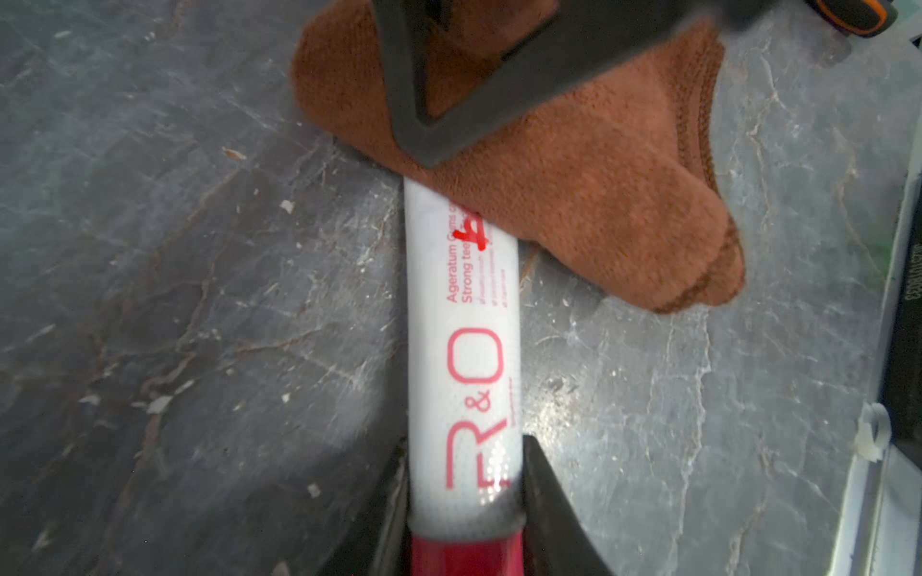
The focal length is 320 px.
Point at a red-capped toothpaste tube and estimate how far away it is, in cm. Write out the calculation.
Pixel: (462, 255)
Opposite edges: (408, 378), (519, 376)
Size in pixels = sqrt((519 - 408)^2 + (378 - 376)^2) = 111 px
Actual size: about 3.1 cm
Distance = focal length * actual size / size in pixels = 320 * 3.1 / 111 = 8.9 cm
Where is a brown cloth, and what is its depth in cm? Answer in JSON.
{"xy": [590, 178], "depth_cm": 9.4}
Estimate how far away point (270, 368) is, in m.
0.095
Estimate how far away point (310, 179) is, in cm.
11.4
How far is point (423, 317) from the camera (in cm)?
9.3
